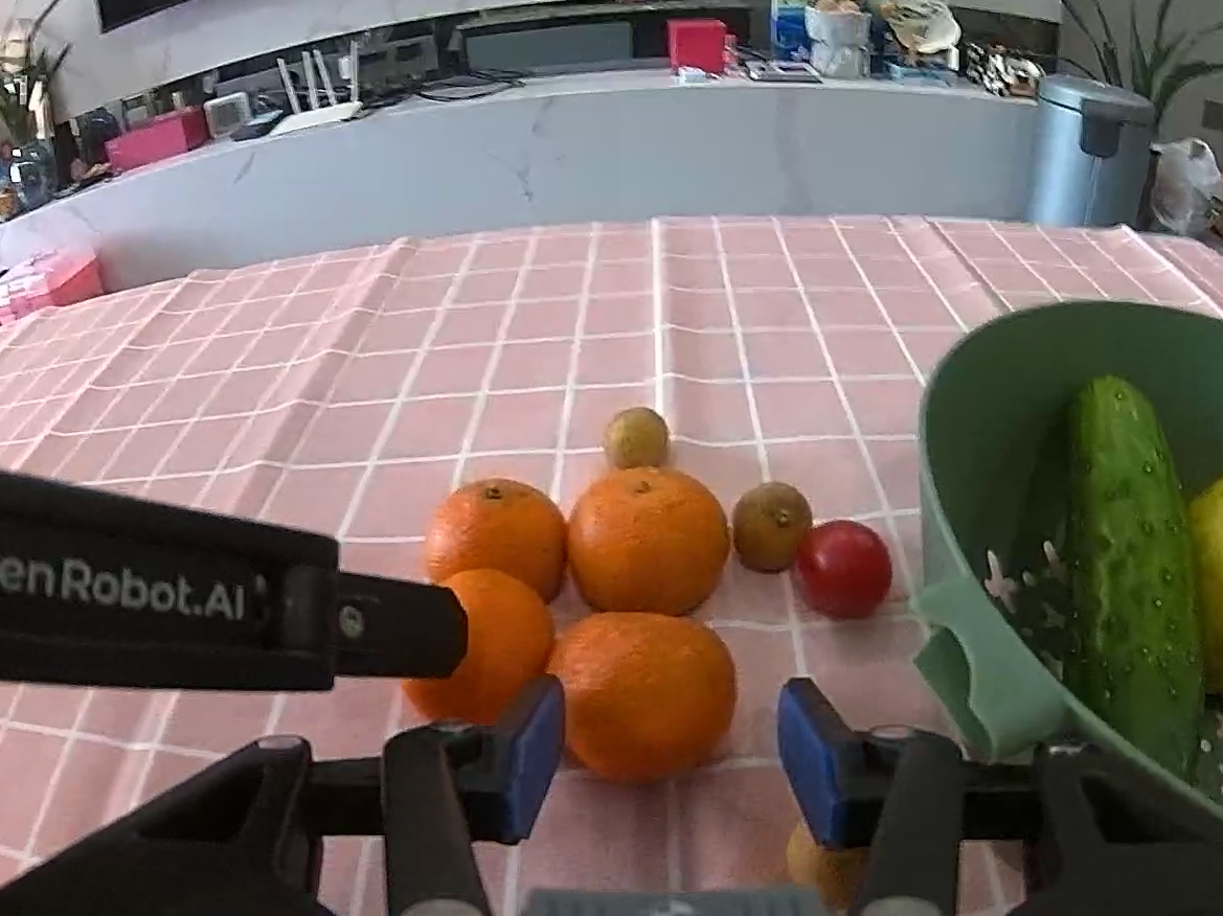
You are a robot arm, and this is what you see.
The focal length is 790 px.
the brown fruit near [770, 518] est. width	2cm
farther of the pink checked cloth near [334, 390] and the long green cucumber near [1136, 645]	The pink checked cloth
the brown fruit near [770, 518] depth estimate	23cm
